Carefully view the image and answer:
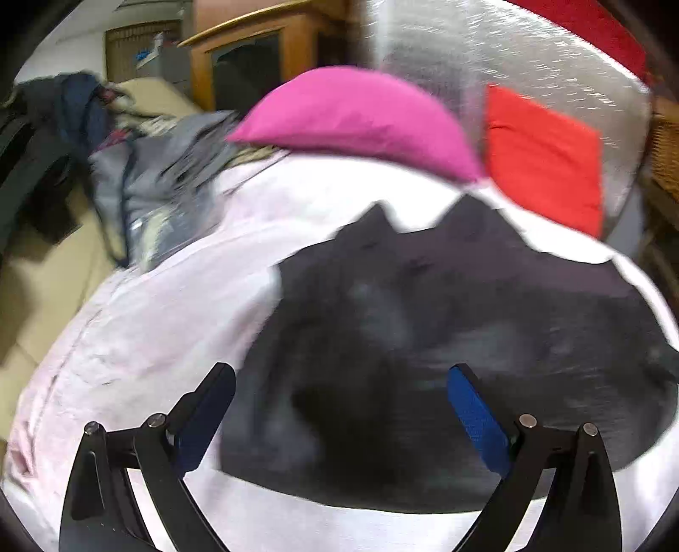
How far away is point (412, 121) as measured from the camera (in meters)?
0.29

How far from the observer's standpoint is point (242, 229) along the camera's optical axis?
15.25 inches

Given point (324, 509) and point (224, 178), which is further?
point (224, 178)

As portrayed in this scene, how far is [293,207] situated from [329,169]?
0.08m

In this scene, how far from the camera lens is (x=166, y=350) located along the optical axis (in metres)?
0.22

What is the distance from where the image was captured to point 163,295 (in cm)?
27.9

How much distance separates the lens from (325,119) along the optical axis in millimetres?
299

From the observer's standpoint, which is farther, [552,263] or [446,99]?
[446,99]

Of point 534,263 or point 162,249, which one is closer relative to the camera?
point 534,263

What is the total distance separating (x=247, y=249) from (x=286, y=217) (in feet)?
0.27

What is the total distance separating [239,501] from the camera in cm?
12.9

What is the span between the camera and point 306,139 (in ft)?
1.08

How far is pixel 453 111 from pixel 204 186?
0.68 m

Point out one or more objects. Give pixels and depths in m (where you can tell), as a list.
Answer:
- magenta pillow (361,119): 0.289 m
- wooden cabinet (254,55)
- white sheet (148,339): 0.231 m
- large dark grey garment (446,339)
- red cushion (547,166): 0.416 m

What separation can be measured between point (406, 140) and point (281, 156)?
0.20 m

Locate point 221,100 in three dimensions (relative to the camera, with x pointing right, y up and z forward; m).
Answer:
(-0.341, 0.556, 0.548)

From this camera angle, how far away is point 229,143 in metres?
0.35

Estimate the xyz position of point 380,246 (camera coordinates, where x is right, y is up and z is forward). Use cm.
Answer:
(3.7, 4.2, 23.2)
